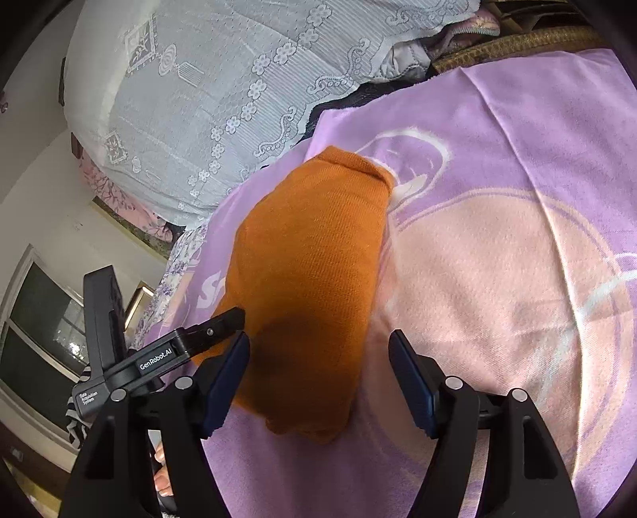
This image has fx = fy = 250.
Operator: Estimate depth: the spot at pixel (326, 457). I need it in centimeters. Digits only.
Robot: 10.1
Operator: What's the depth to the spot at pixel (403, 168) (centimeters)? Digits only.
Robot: 17.7
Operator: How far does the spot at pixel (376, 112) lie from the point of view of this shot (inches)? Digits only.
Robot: 9.5
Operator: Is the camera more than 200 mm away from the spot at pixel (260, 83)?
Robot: yes
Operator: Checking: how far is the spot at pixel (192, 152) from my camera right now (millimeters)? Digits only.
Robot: 581
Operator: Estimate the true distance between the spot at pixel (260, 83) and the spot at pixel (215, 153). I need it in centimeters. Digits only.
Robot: 25.5
